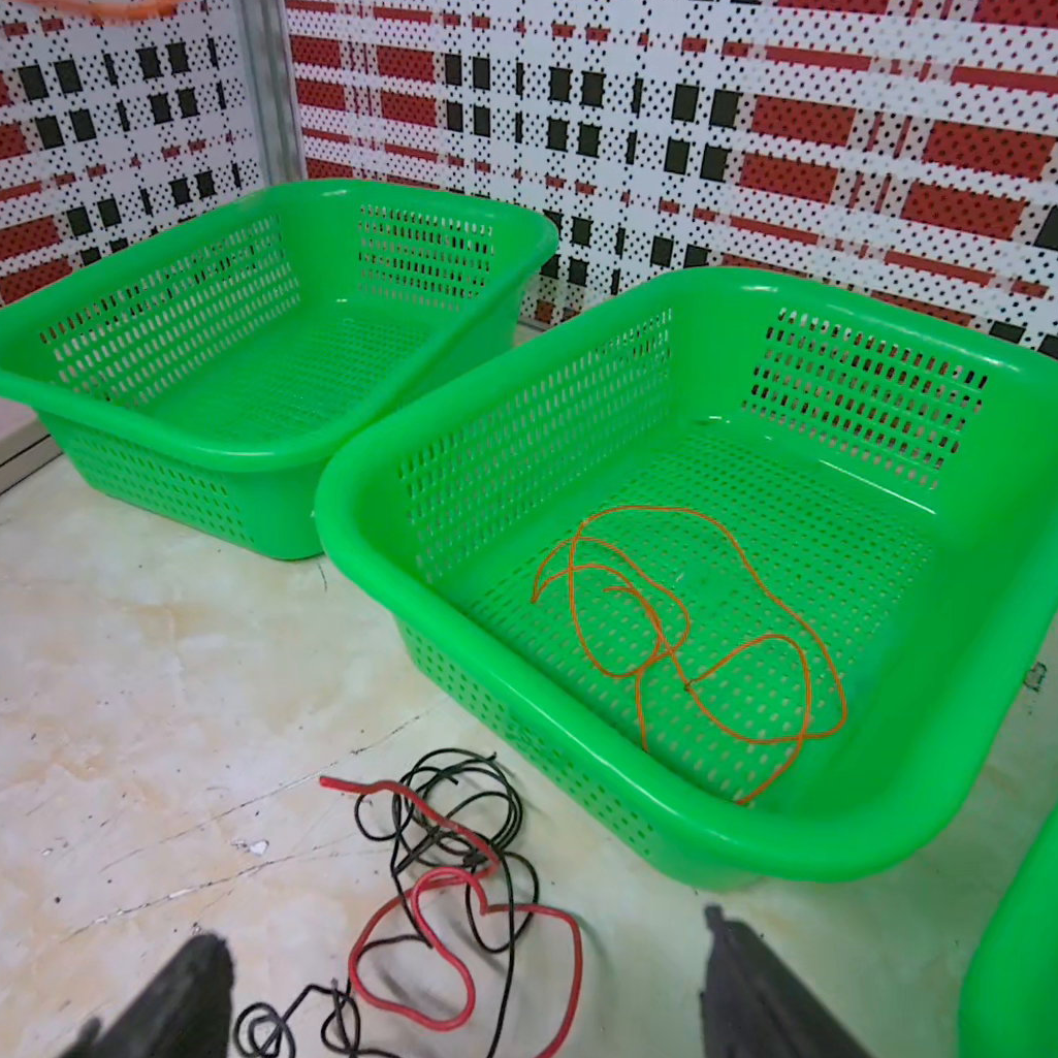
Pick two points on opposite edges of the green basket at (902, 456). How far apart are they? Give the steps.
Real size ≈ 26.7 cm
Opposite edges: (410, 407), (1016, 690)
Size in the image = √((1016 - 410)² + (690 - 407)²) = 669 px
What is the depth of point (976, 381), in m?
0.400
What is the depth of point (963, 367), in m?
0.402
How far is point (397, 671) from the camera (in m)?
0.358
